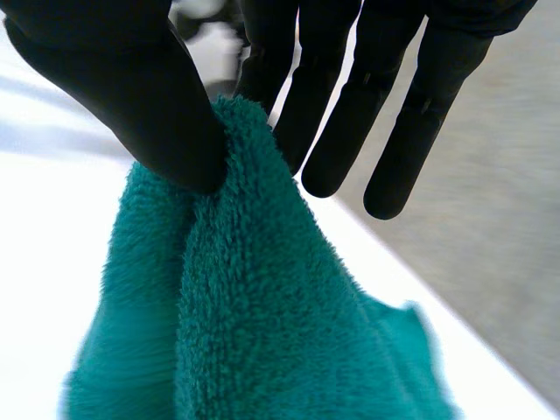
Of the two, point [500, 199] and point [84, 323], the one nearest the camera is point [84, 323].
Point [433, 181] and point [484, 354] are 0.346 meters apart.
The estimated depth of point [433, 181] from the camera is 0.740 meters.
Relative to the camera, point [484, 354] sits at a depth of 0.582 meters.
